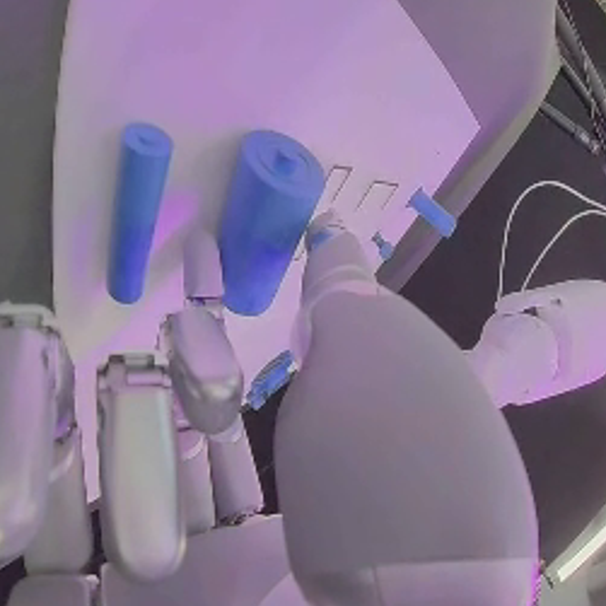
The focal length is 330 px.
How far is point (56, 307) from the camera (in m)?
0.10
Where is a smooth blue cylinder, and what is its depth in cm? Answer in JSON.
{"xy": [146, 150], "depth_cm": 7.5}
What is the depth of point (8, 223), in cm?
7.4
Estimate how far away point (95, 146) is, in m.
0.08
